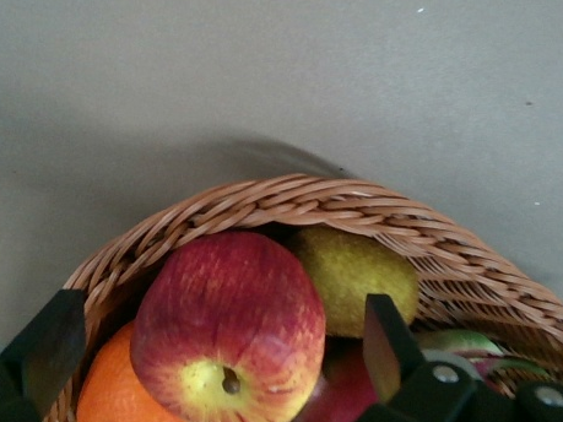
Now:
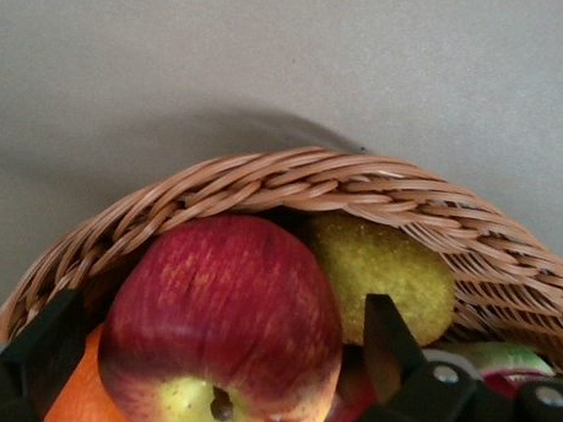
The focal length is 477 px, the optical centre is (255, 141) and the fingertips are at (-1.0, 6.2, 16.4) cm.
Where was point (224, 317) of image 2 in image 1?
[231, 312]
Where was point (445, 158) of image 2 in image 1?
[413, 175]
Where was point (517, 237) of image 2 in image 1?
[467, 242]
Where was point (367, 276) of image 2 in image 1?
[345, 278]
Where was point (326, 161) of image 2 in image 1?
[309, 185]
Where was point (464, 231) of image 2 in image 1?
[423, 238]
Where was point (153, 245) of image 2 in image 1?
[171, 259]
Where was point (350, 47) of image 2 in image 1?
[327, 84]
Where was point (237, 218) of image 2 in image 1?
[237, 235]
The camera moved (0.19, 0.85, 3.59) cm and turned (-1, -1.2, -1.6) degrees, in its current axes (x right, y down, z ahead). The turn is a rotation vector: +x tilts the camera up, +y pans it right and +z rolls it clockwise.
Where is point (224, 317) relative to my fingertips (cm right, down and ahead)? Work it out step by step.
In image 1: (231, 312)
Lens distortion: small
With the camera's turn undone = (231, 312) rotated by (1, 1.2, 1.6) degrees = (237, 302)
Parallax in y = 302 − 317 = -15 px
Pixels from centre = 302 − 141 = 161 px
Depth = (focal length × move down − pixels from centre × move ahead) / parallax = (477 × 0.85 − 161 × 3.59) / (-15) = (405.45 − 577.99) / (-15) = -172.54 / (-15) = 11.5 cm
Right of the camera = (x − centre x) × depth / focal length = (224 − 255) × 11.5 / 477 = -0.7 cm
Down from the camera = (y − centre y) × depth / focal length = (317 − 141) × 11.5 / 477 = 4.2 cm
From the fingertips = (right, down, depth) − fingertips = (-0.7, 4.2, 11.5) − (-1.0, 6.2, 16.4) = (0.3, -2.0, -4.9) cm
Would closing now pinch that exact spot? no
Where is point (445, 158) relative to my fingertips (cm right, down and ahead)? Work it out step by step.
In image 1: (413, 175)
Lens distortion: small
With the camera's turn undone = (413, 175) rotated by (1, 1.2, 1.6) degrees = (423, 171)
Parallax in x = 423 − 445 = -22 px
Pixels from centre = 423 − 255 = 168 px
Depth = (focal length × move right − pixels from centre × move ahead) / parallax = (477 × 0.19 − 168 × 3.59) / (-22) = (90.63 − 603.12) / (-22) = -512.49 / (-22) = 23.3 cm
Right of the camera = (x − centre x) × depth / focal length = (445 − 255) × 23.3 / 477 = 9.3 cm
Down from the camera = (y − centre y) × depth / focal length = (158 − 141) × 23.3 / 477 = 0.8 cm
From the fingertips = (right, down, depth) − fingertips = (9.3, 0.8, 23.3) − (-1.0, 6.2, 16.4) = (10.3, -5.4, 6.9) cm
Would closing now pinch that exact spot? no
